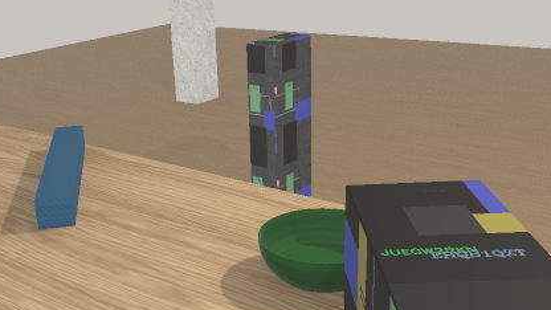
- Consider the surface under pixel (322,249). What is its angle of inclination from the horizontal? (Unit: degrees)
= 1
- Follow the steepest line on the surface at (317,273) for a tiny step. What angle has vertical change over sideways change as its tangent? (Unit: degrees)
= 81
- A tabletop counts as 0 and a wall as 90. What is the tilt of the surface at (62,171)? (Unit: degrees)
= 0
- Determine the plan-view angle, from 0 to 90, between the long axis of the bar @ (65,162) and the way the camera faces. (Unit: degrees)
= 12
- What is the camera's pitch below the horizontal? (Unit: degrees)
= 19
